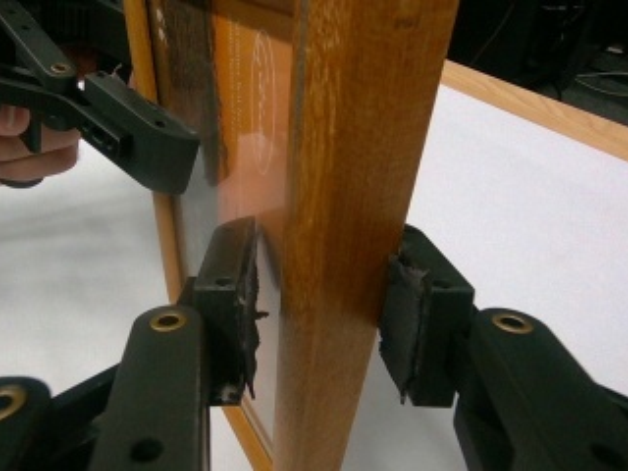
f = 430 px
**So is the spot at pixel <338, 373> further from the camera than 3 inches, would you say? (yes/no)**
Yes.

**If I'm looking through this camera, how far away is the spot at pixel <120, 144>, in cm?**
12.3 centimeters.

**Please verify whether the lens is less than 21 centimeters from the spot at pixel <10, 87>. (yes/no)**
Yes.

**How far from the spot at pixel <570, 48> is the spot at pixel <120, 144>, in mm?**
1826 millimeters.

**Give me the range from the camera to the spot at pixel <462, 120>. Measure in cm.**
39.6 centimeters.

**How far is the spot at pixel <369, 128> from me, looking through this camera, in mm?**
64 millimeters.

